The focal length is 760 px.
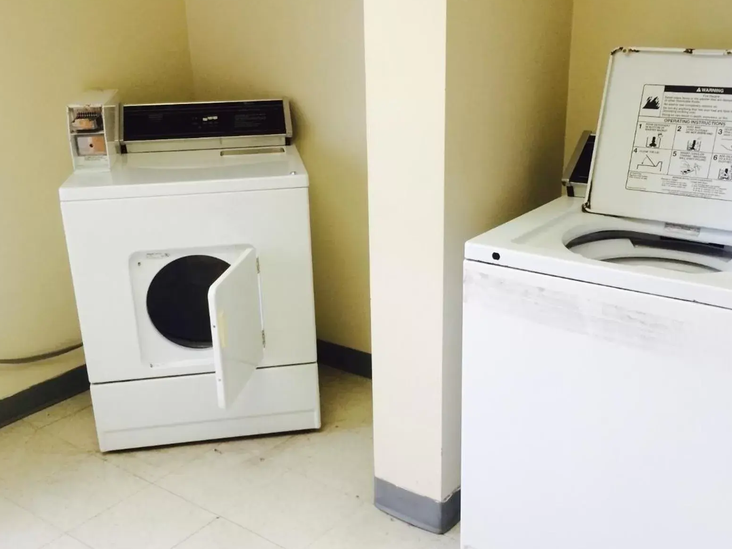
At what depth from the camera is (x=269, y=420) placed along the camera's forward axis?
237 centimetres

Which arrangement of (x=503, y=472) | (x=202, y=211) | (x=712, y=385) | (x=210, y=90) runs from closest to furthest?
(x=712, y=385) < (x=503, y=472) < (x=202, y=211) < (x=210, y=90)

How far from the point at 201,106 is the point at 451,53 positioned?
3.70 ft

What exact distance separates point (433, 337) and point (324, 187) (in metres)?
1.06

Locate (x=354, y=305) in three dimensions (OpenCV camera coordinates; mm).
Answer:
(-40, 111, 2731)

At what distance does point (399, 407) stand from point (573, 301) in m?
0.63

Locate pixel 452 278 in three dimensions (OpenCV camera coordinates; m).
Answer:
(0.20, 0.01, 1.74)

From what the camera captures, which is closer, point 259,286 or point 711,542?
point 711,542

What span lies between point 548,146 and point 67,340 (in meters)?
1.73

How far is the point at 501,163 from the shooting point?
6.03ft

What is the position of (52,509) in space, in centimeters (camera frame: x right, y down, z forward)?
(-85, 64, 206)

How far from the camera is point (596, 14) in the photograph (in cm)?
199

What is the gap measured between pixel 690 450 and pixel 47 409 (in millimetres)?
2071

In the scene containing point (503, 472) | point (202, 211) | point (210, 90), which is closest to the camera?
point (503, 472)

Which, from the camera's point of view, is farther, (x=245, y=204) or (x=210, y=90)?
(x=210, y=90)

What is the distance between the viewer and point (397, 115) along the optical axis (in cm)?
169

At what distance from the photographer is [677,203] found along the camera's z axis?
171 cm

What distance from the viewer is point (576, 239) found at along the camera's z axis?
1713 mm

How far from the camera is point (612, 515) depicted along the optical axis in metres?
1.50

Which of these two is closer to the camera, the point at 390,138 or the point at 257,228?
the point at 390,138

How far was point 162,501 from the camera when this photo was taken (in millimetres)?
2093

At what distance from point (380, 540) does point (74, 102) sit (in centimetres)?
156

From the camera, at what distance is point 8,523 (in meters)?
2.01
